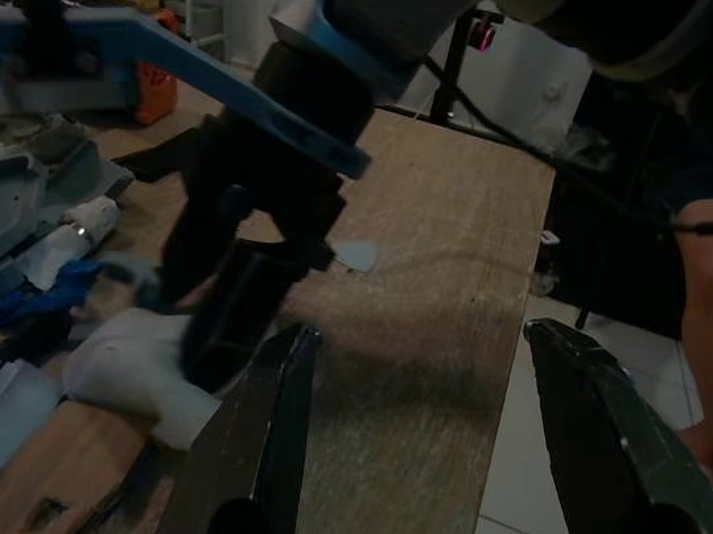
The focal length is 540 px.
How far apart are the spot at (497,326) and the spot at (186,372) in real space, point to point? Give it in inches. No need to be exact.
7 in
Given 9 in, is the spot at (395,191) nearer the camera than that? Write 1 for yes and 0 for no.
0
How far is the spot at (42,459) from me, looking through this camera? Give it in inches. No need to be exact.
8 in
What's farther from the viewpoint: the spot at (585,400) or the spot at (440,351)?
the spot at (440,351)
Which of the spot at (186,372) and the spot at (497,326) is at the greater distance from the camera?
the spot at (497,326)
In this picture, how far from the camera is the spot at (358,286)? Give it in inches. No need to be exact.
12 in
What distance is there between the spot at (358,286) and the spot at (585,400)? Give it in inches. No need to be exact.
9 in
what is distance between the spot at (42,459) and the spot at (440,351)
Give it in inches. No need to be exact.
7 in
